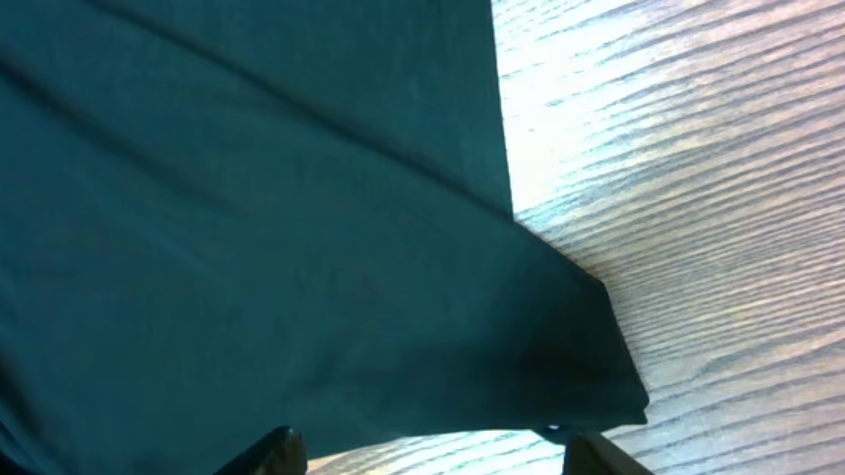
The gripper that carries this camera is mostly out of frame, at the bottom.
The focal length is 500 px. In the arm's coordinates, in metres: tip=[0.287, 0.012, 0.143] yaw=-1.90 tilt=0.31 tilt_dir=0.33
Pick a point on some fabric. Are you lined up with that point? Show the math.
Fabric: at (223, 229)
Spot straight below the gripper: (495, 289)
Gap right in the image ≈ -0.146 m
Gap up in the image ≈ 0.025 m
Image right, in the arm's axes = (cos(yaw), sin(yaw)) = (cos(-1.90), sin(-1.90)) = (-0.323, -0.946)
Image up, in the arm's axes = (-sin(yaw), cos(yaw)) = (0.946, -0.323)
Move = gap right · image right + gap up · image up = -0.146 · (-0.323, -0.946) + 0.025 · (0.946, -0.323) = (0.071, 0.130) m
New position = tip + move = (0.287, 0.012) + (0.071, 0.130) = (0.358, 0.142) m
Length of the move = √(0.071² + 0.130²) = 0.148 m
Lined up (within 0.02 m)? 0.148 ≥ 0.02, so no
